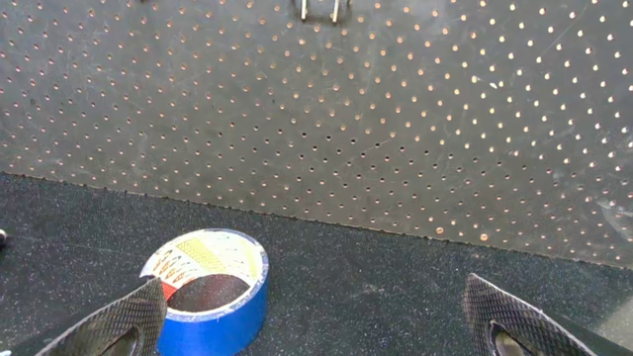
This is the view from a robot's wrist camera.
- Point <441, 234> — depth?
[A] 0.375 m
[B] 0.172 m
[C] 0.553 m
[D] 0.254 m
- A
- ok so the tape roll at <223, 311> and the pegboard at <397, 129>, which one is further away from the camera in this shot
[A] the tape roll
[B] the pegboard
- B
- camera to point <365, 323> distance pls
[A] 0.532 m
[B] 0.137 m
[C] 0.270 m
- C
- What's the distance to point <512, 67> from the camera position?
[A] 0.293 m
[B] 0.507 m
[C] 0.875 m
[D] 1.511 m
- A
- If you stretched a string from point <512, 67> straight to the tape roll at <223, 311>, how long would it be?
[A] 0.913 m
[B] 0.642 m
[C] 0.317 m
[D] 0.451 m
- C
- Of the two, point <255, 195> and point <158, 69>, which is closest to the camera?
[A] point <255, 195>
[B] point <158, 69>
- B
- In this picture, how far from the camera is point <443, 233>?
[A] 0.374 m
[B] 0.231 m
[C] 0.143 m
[D] 0.605 m
- A
